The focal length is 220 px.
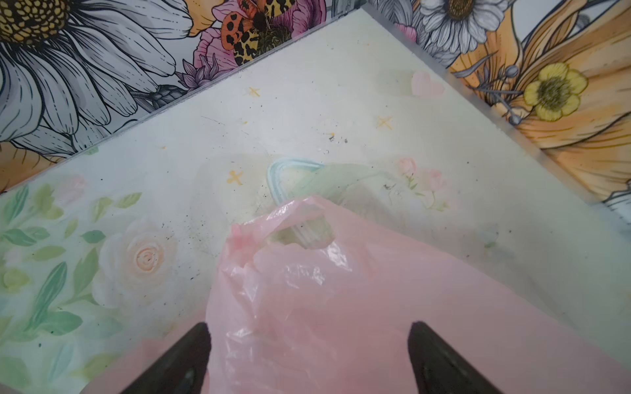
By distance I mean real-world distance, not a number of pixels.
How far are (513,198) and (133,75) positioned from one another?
0.544 m

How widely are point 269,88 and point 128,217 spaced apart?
25.1cm

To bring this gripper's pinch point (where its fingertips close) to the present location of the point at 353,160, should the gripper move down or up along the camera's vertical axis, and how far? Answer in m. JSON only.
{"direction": "up", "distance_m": 0.110}

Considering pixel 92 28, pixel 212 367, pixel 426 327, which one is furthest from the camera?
pixel 92 28

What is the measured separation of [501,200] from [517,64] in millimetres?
173

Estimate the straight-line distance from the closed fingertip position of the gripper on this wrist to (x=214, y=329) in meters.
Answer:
0.152

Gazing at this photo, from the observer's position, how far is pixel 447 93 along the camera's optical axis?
32.7 cm

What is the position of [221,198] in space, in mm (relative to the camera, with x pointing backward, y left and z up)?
(-279, 110, 11)

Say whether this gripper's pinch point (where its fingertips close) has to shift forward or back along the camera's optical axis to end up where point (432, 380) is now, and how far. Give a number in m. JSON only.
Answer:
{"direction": "back", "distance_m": 0.018}

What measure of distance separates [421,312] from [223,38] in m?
0.460

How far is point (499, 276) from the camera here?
24.3 cm

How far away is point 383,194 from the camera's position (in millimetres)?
277

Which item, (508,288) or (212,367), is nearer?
(212,367)

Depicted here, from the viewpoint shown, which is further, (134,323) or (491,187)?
(491,187)

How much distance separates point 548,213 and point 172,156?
18.93 inches

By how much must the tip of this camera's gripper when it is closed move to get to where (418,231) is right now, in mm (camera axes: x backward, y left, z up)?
(-167, -131, 25)

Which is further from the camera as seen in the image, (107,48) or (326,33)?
(326,33)

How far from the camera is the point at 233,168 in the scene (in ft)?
0.959

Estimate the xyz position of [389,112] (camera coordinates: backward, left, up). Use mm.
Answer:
(-319, -117, 130)

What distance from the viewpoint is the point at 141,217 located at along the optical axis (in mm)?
273

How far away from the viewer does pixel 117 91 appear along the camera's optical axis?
1.085ft

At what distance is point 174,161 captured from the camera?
297 mm

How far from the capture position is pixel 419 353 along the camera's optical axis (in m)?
0.082

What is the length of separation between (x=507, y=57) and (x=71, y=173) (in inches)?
23.61

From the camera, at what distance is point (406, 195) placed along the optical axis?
276 millimetres

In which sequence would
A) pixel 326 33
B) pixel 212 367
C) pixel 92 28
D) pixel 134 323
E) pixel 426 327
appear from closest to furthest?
pixel 426 327 < pixel 212 367 < pixel 134 323 < pixel 92 28 < pixel 326 33

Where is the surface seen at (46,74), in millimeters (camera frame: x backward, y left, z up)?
(-275, 325, 157)
